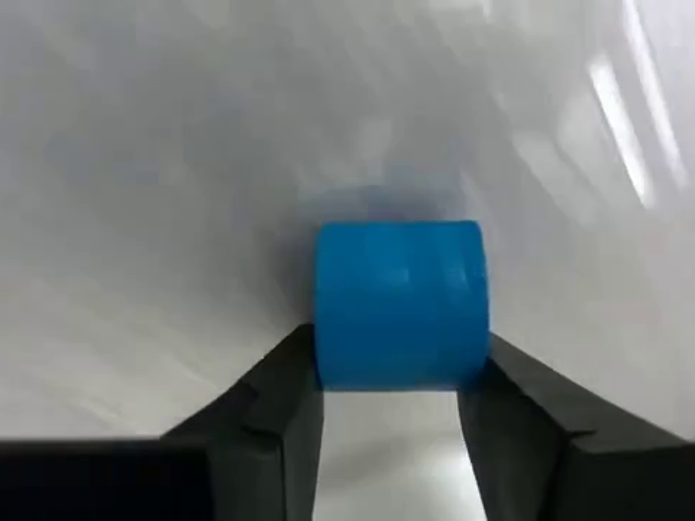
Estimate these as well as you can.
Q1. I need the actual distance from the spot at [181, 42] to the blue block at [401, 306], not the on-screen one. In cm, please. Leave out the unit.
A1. 5.5

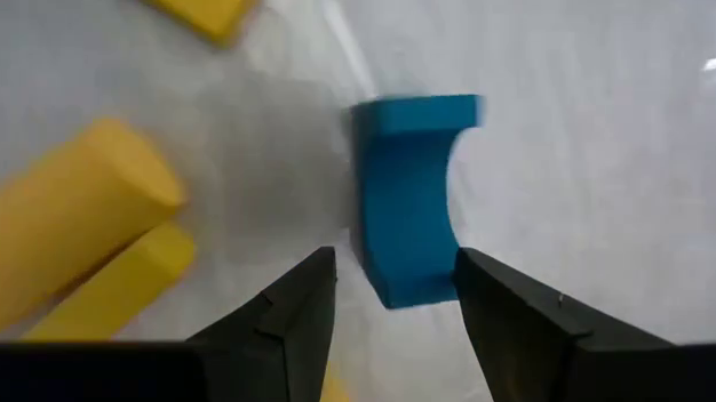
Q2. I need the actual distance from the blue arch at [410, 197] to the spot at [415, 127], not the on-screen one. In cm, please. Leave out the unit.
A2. 2.8

